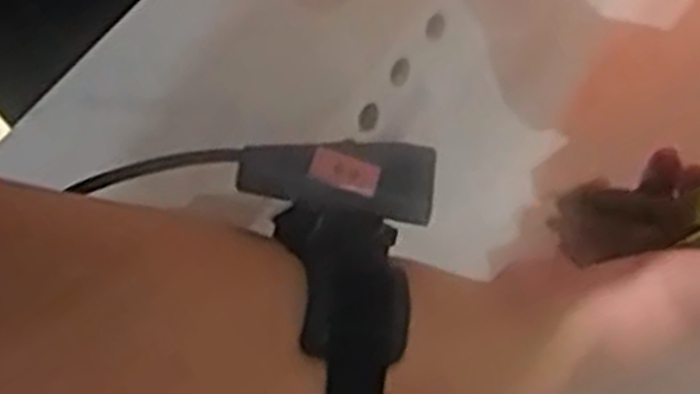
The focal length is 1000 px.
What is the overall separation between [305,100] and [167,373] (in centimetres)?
20.2

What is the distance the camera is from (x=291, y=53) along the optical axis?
1.583 feet

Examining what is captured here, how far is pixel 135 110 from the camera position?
0.48 m

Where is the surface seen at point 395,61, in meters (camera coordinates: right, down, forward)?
(0.023, -0.066, 0.492)

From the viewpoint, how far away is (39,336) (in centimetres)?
28.9

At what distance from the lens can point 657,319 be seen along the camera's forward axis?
1.227 feet

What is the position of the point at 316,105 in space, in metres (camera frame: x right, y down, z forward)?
(-0.015, -0.043, 0.478)

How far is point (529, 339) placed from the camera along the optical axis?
0.36 meters

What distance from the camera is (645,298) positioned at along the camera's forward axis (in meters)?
0.38

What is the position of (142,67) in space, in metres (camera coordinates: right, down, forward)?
(-0.096, -0.062, 0.493)

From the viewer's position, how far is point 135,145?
472 millimetres

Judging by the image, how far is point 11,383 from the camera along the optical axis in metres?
0.28

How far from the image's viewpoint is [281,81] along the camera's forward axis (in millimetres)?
478
